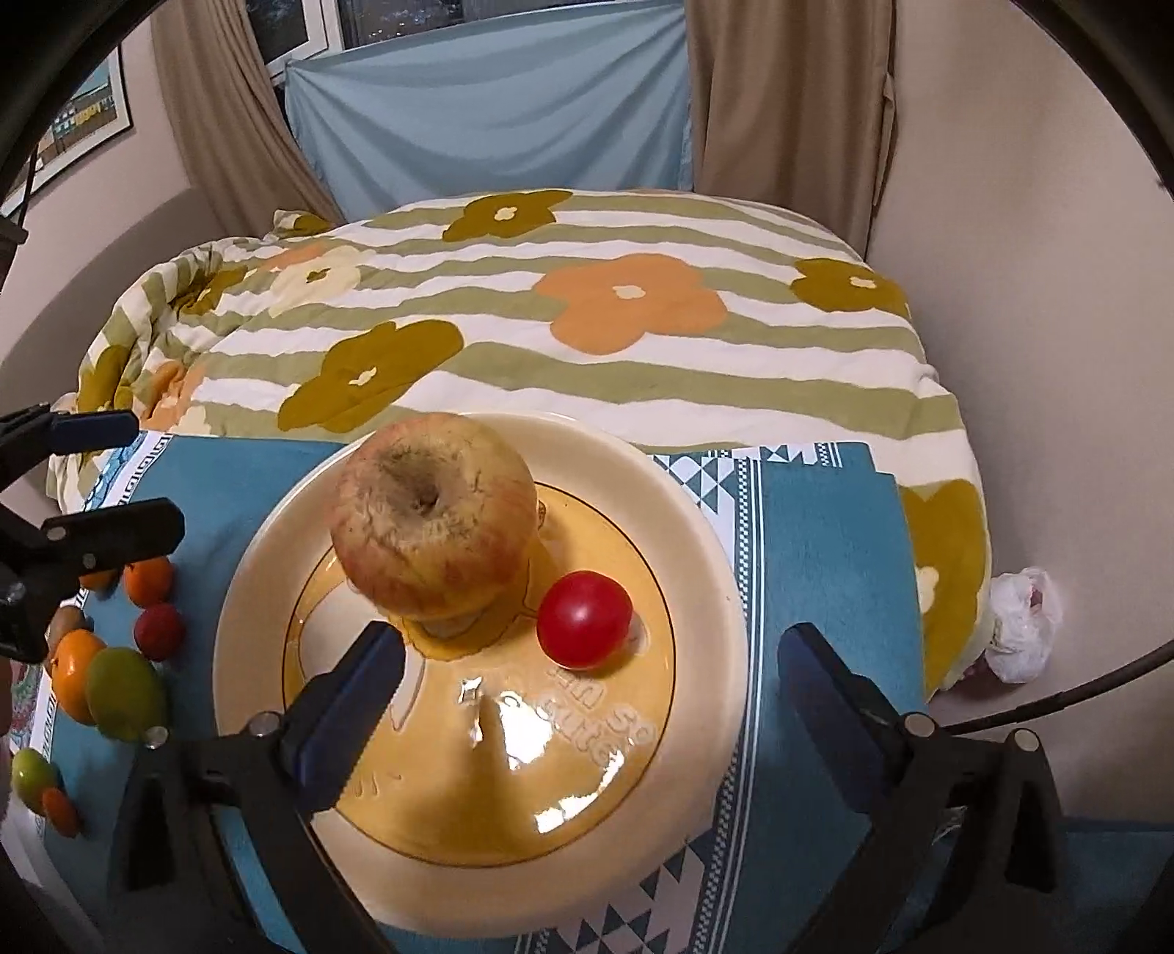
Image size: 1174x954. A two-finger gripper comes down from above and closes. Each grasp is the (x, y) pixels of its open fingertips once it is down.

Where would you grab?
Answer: [[559, 720], [614, 551]]

